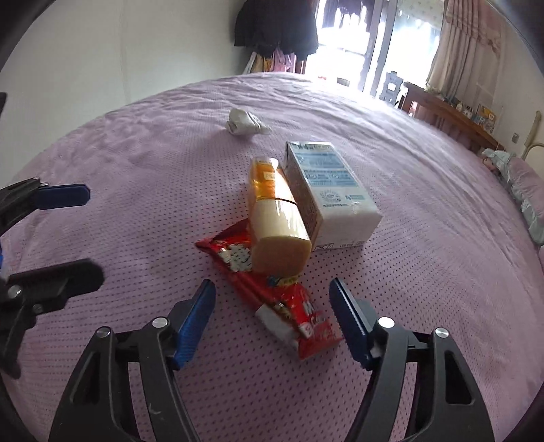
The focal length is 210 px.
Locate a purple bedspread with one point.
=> (136, 170)
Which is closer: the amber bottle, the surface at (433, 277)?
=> The closer one is the amber bottle.
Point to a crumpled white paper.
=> (244, 123)
